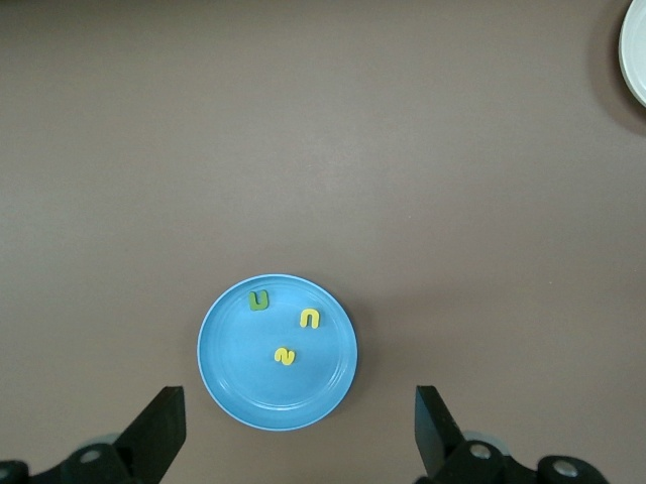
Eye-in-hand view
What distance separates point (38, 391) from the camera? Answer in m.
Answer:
About 0.514 metres.
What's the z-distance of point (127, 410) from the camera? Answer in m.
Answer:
About 0.513 metres.
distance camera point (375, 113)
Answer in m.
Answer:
About 0.485 metres.
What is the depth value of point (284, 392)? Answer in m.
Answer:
About 0.499 metres.
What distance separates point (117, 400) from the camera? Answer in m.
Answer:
About 0.512 metres.
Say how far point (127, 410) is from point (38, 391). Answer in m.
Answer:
About 0.121 metres.
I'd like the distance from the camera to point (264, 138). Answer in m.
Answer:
About 0.490 metres.
